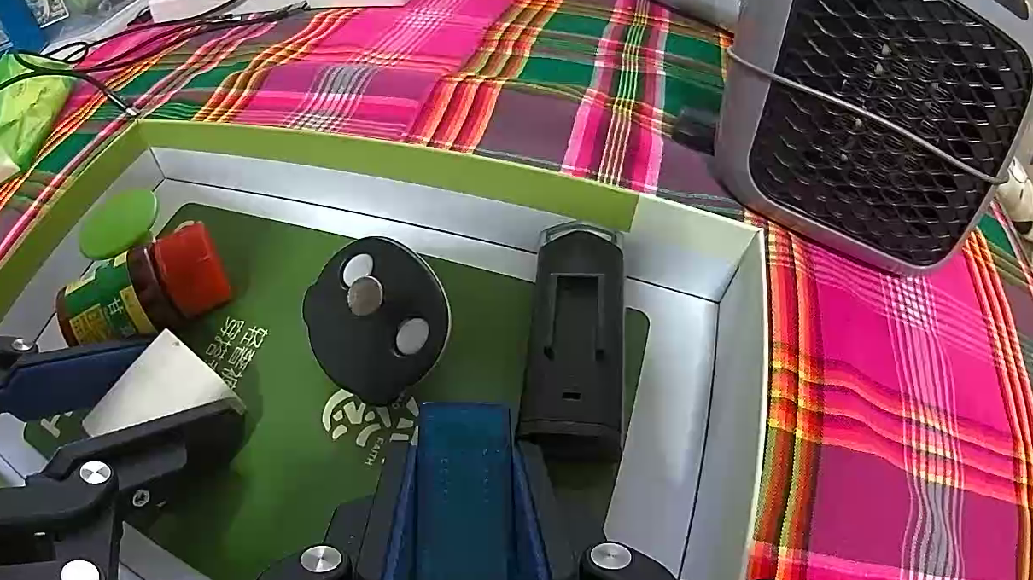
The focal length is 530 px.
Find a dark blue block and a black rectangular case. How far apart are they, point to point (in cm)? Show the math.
Dark blue block: at (463, 505), depth ≈ 10.8 cm
Black rectangular case: at (577, 334), depth ≈ 12.6 cm
Offset in the image plane ≈ 4.6 cm
Depth offset = 12.6 - 10.8 = 1.8 cm
Straight-line distance = sqrt(offset in the image plane^2 + depth offset^2) = sqrt(4.6^2 + 1.8^2) = 4.9 cm
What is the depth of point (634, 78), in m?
0.242
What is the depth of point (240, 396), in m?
0.144
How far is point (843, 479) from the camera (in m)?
0.119
